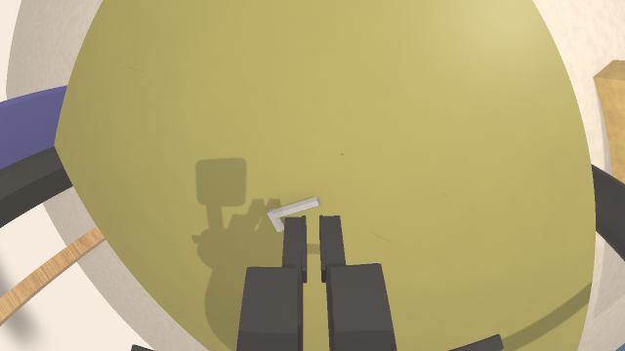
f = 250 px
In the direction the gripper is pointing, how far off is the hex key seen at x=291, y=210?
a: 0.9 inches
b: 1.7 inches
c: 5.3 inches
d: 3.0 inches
d
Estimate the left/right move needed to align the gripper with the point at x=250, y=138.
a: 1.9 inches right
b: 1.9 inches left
b
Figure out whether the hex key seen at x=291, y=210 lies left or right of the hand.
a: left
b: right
a
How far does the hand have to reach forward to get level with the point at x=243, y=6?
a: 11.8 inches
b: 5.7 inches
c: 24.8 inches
b
